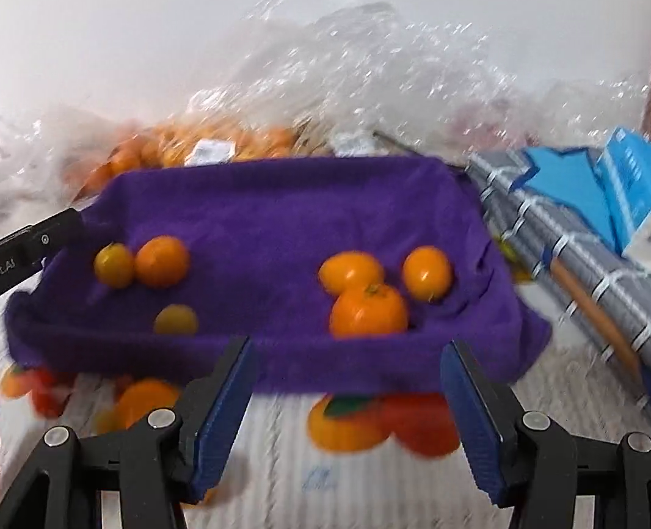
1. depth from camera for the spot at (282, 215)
0.329 metres
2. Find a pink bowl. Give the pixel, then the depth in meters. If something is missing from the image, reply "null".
null
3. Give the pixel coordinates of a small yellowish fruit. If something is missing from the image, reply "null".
(174, 321)
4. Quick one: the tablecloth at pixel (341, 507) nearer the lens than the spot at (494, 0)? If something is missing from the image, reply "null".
Yes
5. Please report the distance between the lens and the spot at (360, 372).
0.192 metres
